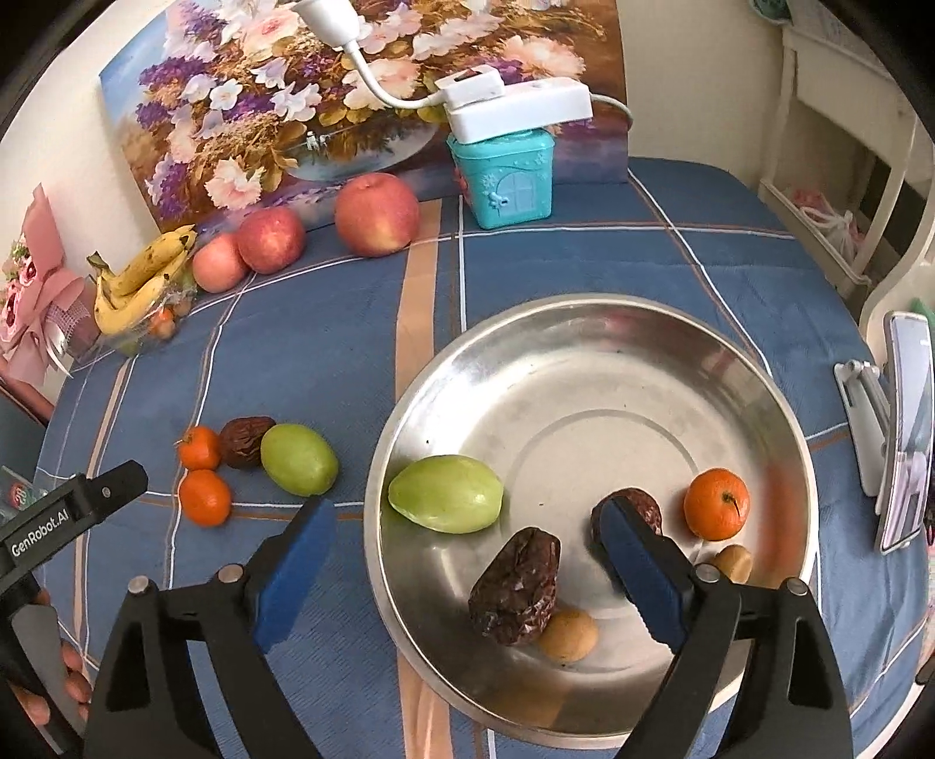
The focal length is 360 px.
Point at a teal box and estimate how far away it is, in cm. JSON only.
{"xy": [509, 176], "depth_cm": 24.5}
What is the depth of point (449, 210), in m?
0.319
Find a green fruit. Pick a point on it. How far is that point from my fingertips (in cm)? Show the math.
Where the fingertips would meet: at (468, 499), depth: about 12.9 cm
Green fruit: at (447, 494), depth: about 14.9 cm
Forward = object depth - fingertip depth = 14.9 - 12.9 = 2.0 cm
Right of the fingertips: about -0.9 cm
Down from the fingertips: about 0.3 cm
Distance = sqrt(forward^2 + right^2 + down^2) = sqrt(2.0^2 + (-0.9)^2 + 0.3^2) = 2.2 cm
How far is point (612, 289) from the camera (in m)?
0.231
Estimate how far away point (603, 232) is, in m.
0.267
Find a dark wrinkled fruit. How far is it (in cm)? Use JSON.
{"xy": [518, 584], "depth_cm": 13.1}
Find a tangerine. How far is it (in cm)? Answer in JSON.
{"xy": [716, 511], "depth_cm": 12.9}
